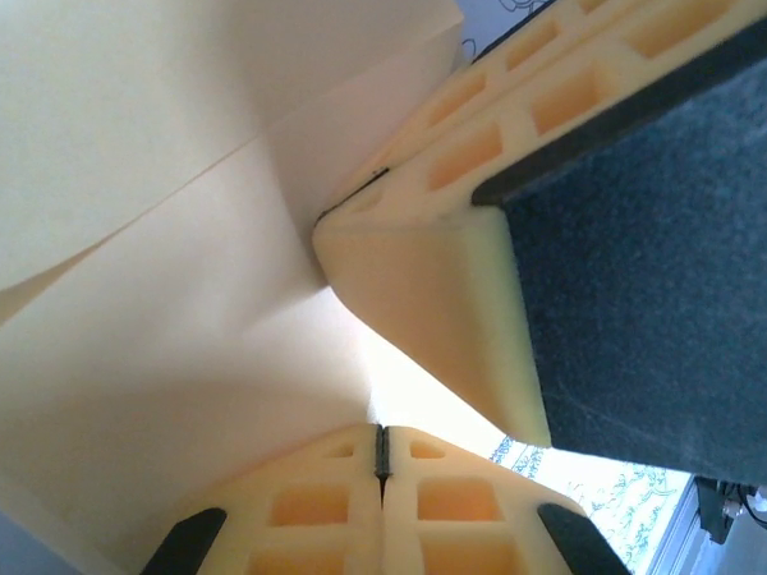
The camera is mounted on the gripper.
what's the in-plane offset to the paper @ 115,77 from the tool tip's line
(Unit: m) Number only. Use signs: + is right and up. -0.032, +0.067
